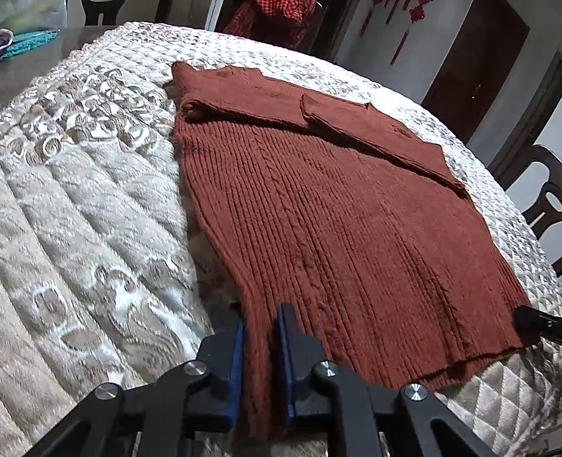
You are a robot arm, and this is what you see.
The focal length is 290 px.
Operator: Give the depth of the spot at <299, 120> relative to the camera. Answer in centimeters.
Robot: Looks like 26.5 cm.
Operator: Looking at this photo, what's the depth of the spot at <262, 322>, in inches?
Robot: It's 4.6 in away.
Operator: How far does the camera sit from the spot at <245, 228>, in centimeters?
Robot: About 15.3 cm.
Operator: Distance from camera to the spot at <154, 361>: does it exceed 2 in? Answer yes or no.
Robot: Yes
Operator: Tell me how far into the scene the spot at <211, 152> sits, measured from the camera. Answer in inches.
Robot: It's roughly 7.5 in from the lens.
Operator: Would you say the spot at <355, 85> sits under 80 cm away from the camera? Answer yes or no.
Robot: Yes
